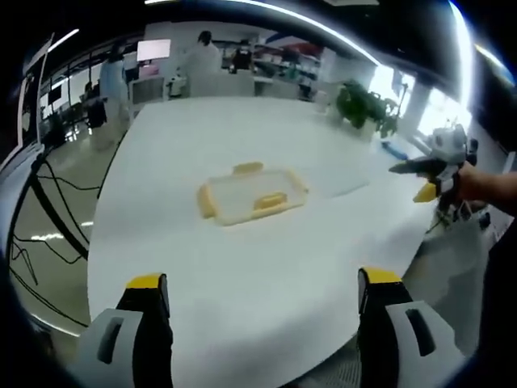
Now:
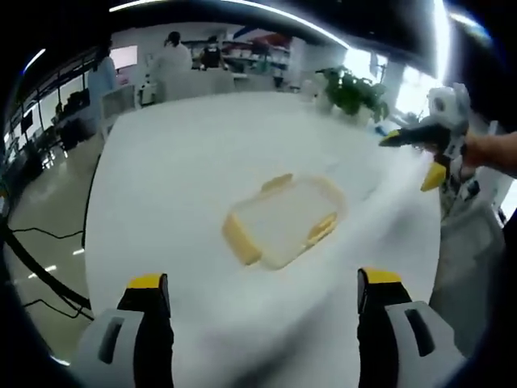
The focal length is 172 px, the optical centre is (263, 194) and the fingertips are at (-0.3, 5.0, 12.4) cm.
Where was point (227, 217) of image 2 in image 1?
[202, 186]
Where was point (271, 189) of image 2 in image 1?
[244, 173]
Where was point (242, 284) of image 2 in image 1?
[196, 232]
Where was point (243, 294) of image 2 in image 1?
[194, 237]
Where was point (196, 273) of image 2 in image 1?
[168, 218]
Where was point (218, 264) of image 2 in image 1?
[185, 215]
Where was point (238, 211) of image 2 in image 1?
[212, 184]
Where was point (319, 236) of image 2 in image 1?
[266, 210]
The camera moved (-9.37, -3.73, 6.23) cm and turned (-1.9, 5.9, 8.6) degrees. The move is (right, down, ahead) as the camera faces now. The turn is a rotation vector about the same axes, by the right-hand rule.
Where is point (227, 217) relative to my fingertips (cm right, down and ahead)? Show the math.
In image 1: (202, 186)
Lens distortion: small
Without the rotation = (202, 186) rotated by (1.9, -5.9, -8.6) degrees = (180, 191)
Shift in x = 180 - 227 = -47 px
Pixels from centre = 180 - 263 = -83 px
Depth = (focal length * move right - pixels from centre * move ahead) / shift = (172 * (-9.37) - (-83) * 6.23) / (-47) = (-1611.64 - (-517.09)) / (-47) = -1094.55 / (-47) = 23.3 cm
Right of the camera ~ -5.0 cm
Down from the camera ~ 3.2 cm
Offset = (right, down, depth) - fingertips = (-5.0, 3.2, 23.3) - (-0.3, 5.0, 12.4) = (-4.7, -1.8, 10.9) cm
If I closed now, would that point be between the fingertips? no
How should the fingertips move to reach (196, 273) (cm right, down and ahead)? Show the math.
In image 1: (168, 218)
Lens distortion: too large to triangulate
Estimated depth ~ 17.2 cm
Right of the camera ~ -7.7 cm
Down from the camera ~ 9.1 cm
Offset = (right, down, depth) - fingertips = (-7.7, 9.1, 17.2) - (-0.3, 5.0, 12.4) = (-7.4, 4.1, 4.8) cm
If I closed now, would that point be between the fingertips? no
